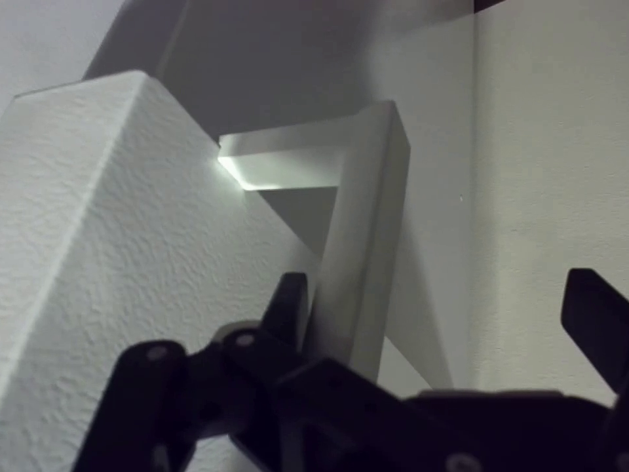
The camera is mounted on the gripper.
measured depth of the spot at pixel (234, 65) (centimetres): 43
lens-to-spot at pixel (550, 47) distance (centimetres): 107
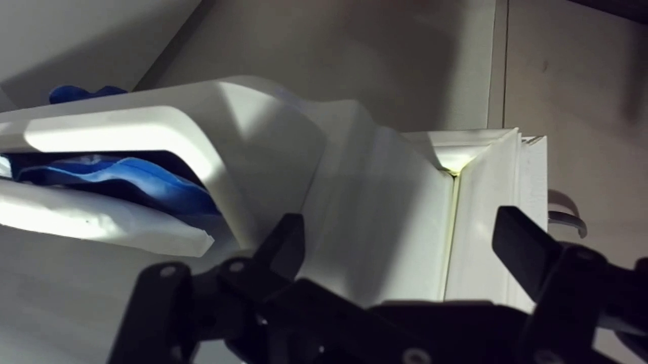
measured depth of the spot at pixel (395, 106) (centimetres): 95
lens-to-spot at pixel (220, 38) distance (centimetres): 95
